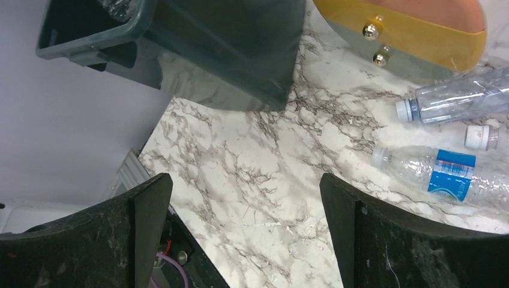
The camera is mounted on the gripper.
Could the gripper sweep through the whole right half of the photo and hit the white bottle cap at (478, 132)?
yes
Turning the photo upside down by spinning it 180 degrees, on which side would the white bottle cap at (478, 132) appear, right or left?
left
